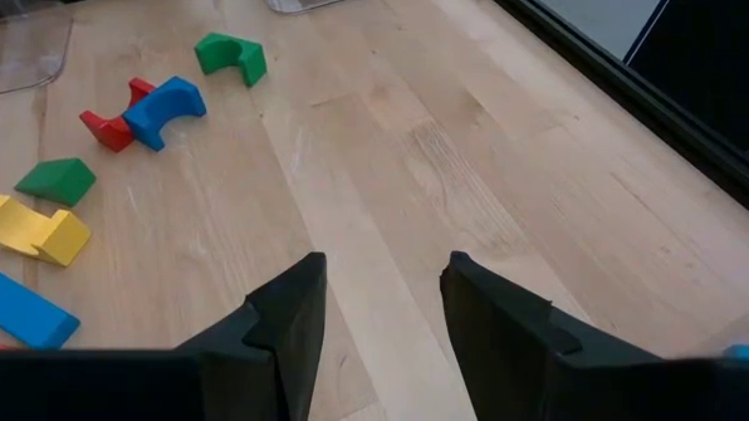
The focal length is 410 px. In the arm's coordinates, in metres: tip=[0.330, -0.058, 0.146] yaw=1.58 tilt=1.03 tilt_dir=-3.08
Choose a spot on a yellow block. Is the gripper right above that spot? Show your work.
Yellow block: at (44, 238)
Where the gripper would land: (394, 395)
Gap right in the picture: about -0.224 m
Gap up in the picture: about 0.089 m
Picture right, in the arm's axes = (cos(yaw), sin(yaw)) = (cos(1.58), sin(1.58)) = (-0.009, 1.000)
Picture up, in the arm's axes = (-sin(yaw), cos(yaw)) = (-1.000, -0.009)
Move = gap right * picture right + gap up * picture up = -0.224 * (-0.009, 1.000) + 0.089 * (-1.000, -0.009) = (-0.087, -0.225) m
Goal = tip + move = (0.330, -0.058) + (-0.087, -0.225) = (0.243, -0.283) m
Length of the move = sqrt((-0.087)^2 + (-0.225)^2) = 0.241 m
Lined up (within 0.02 m)? 0.241 >= 0.02, so no
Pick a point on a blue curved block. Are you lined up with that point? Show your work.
Blue curved block: at (174, 101)
Where the gripper would land: (394, 395)
Gap right in the picture: about -0.179 m
Gap up in the picture: about 0.235 m
Picture right, in the arm's axes = (cos(yaw), sin(yaw)) = (cos(1.58), sin(1.58)) = (-0.009, 1.000)
Picture up, in the arm's axes = (-sin(yaw), cos(yaw)) = (-1.000, -0.009)
Move = gap right * picture right + gap up * picture up = -0.179 * (-0.009, 1.000) + 0.235 * (-1.000, -0.009) = (-0.233, -0.181) m
Goal = tip + move = (0.330, -0.058) + (-0.233, -0.181) = (0.097, -0.239) m
Length of the move = sqrt((-0.233)^2 + (-0.181)^2) = 0.295 m
Lined up (within 0.02 m)? 0.295 >= 0.02, so no
